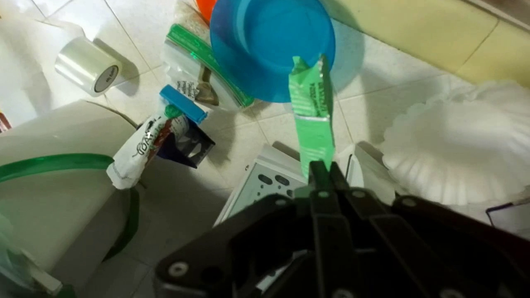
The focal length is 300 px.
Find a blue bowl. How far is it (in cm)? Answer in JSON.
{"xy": [266, 31], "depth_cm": 31.8}
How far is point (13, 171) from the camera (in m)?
0.31
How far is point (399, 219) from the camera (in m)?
0.10
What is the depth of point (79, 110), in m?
0.44
